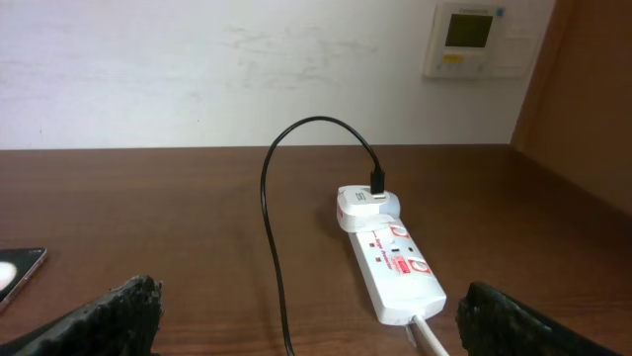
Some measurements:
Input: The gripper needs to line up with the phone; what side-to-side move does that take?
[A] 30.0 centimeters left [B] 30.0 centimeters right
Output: [A]
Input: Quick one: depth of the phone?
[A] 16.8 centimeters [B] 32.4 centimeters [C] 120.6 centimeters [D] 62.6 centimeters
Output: [B]
